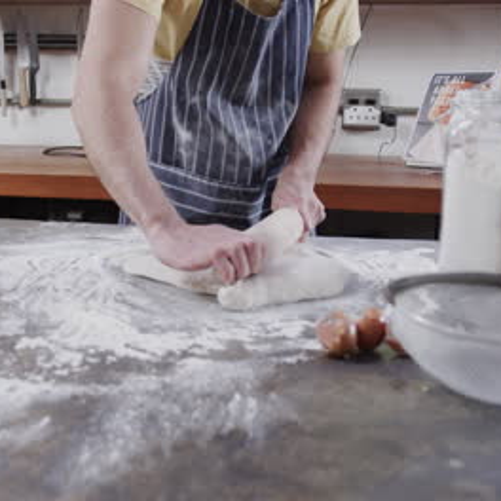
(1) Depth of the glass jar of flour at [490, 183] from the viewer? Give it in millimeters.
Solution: That's 1154 mm.
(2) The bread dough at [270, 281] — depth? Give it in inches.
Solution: It's about 54.4 in away.
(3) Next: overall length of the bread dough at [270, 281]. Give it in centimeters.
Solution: About 29.1 cm, I think.
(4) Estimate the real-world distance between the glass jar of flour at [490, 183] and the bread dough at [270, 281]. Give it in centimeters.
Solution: They're about 33.8 cm apart.
